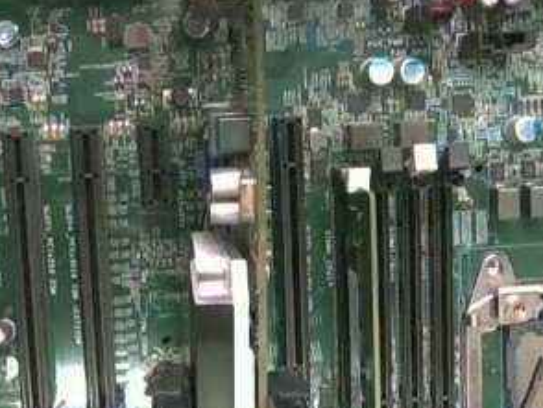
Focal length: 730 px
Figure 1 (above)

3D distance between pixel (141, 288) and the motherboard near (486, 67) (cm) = 13.1
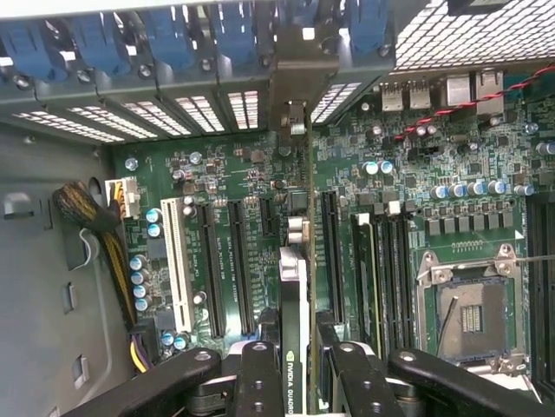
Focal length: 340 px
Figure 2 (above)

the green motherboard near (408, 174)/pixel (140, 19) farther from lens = green motherboard near (408, 174)
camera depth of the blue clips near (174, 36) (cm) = 10.0
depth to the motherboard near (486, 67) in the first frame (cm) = 23.8
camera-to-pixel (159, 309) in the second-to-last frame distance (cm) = 23.2
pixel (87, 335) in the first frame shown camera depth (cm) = 22.6
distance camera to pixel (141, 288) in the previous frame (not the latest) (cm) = 23.0
